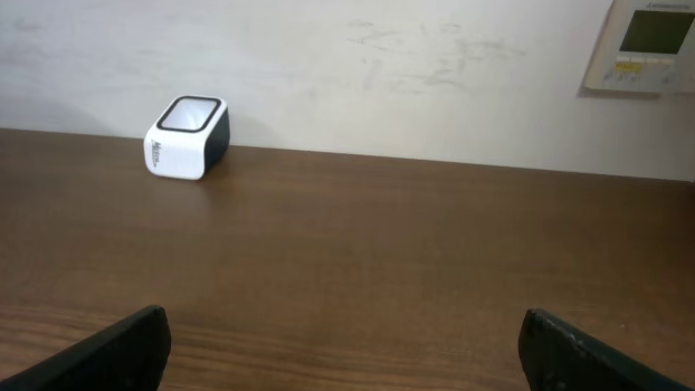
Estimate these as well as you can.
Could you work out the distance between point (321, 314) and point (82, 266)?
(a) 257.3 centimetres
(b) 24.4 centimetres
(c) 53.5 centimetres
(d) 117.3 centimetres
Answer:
b
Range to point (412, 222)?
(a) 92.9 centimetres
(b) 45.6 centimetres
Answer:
b
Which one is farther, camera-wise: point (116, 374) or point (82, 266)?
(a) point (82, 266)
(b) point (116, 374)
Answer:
a
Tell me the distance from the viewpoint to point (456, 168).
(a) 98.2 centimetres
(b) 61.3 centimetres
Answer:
b
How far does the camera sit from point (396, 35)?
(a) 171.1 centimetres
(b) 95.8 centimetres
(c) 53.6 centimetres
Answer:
c
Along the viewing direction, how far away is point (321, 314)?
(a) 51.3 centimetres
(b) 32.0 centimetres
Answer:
b
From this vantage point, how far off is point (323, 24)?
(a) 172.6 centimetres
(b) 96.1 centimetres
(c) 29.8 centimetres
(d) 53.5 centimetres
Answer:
d
